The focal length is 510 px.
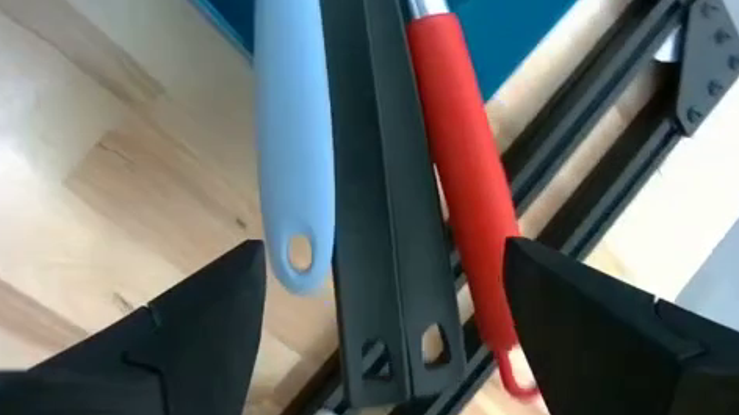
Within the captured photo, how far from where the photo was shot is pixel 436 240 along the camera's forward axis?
17.9 centimetres

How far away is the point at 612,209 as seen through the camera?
0.955ft

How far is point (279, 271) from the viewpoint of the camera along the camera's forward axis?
0.483ft

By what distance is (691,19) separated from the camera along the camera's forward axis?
27.4 centimetres

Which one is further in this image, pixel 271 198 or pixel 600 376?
pixel 271 198

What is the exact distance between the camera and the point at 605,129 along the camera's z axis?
29.4 cm

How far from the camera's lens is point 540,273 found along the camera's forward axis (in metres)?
0.09

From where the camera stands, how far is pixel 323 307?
0.838 ft

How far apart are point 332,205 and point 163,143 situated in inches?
3.91

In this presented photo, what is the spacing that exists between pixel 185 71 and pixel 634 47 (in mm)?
227

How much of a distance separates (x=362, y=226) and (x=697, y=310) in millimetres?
1970

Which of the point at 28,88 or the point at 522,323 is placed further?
the point at 28,88

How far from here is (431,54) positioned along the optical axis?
16.9 centimetres

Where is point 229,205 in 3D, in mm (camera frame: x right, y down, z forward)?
(-62, -1, 225)

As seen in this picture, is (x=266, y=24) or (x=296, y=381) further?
(x=296, y=381)

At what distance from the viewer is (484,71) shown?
0.634 feet

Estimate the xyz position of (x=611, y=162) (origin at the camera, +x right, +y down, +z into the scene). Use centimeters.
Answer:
(13.7, -2.6, 29.4)

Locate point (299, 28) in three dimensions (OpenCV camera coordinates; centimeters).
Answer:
(-2.0, -5.0, 14.0)

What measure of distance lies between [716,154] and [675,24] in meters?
0.11

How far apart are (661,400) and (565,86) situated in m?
0.24

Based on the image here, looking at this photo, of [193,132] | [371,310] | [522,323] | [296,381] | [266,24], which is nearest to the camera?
[522,323]

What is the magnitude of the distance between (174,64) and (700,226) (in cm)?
34.4

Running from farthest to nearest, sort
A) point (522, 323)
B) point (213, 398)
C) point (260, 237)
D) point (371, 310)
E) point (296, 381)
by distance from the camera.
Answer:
point (296, 381) > point (260, 237) > point (371, 310) > point (522, 323) > point (213, 398)
